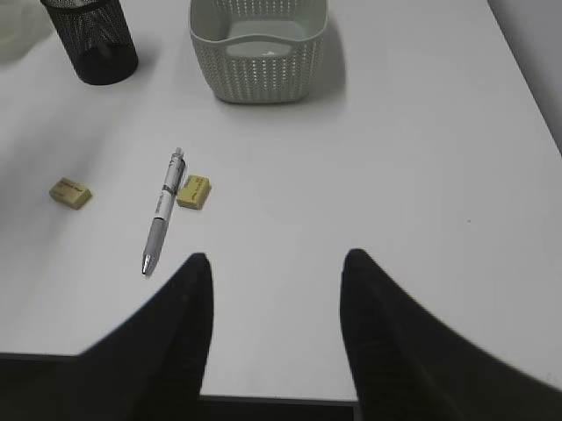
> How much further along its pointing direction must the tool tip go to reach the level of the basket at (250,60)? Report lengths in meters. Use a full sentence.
The forward distance from the fingertips along the tool axis to the basket at (250,60) is 0.354 meters.
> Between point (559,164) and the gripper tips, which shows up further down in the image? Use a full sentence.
In the image, the gripper tips appear further down.
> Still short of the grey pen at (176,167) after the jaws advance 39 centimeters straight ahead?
no
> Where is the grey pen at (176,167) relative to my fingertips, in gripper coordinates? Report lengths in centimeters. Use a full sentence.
The TCP reaches the grey pen at (176,167) after a tool-frame translation of 9.6 centimeters left, 7.9 centimeters down and 30.5 centimeters forward.
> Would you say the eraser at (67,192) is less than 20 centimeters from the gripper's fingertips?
no
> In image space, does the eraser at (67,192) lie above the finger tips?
Yes.
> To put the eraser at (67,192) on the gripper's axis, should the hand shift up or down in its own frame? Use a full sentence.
In the end effector's frame, the vertical direction toward the eraser at (67,192) is down.
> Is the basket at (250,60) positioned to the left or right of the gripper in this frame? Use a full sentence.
From the hand's current position, the basket at (250,60) is to the left.
